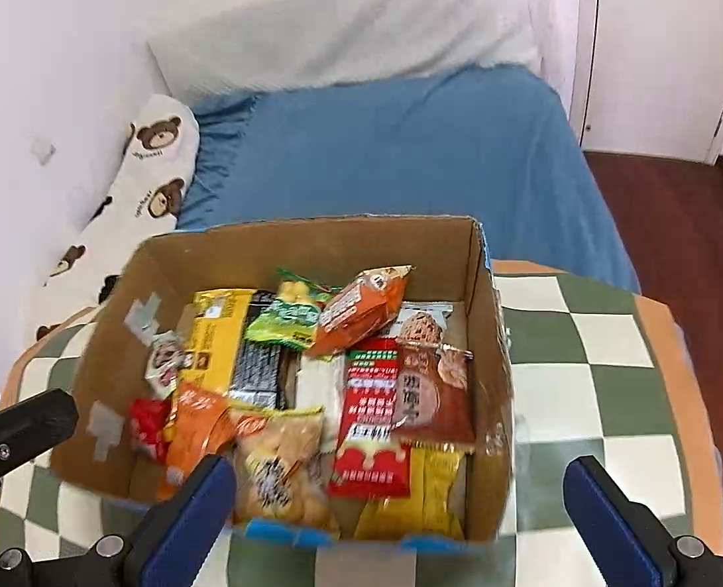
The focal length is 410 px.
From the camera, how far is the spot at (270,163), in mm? 1177 millimetres
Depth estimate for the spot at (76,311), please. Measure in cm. 86.9 centimetres
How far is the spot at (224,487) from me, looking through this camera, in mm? 101 millimetres
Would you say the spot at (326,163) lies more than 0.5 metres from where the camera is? yes
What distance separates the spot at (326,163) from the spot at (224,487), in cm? 110.6 centimetres
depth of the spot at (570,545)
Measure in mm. 242 millimetres
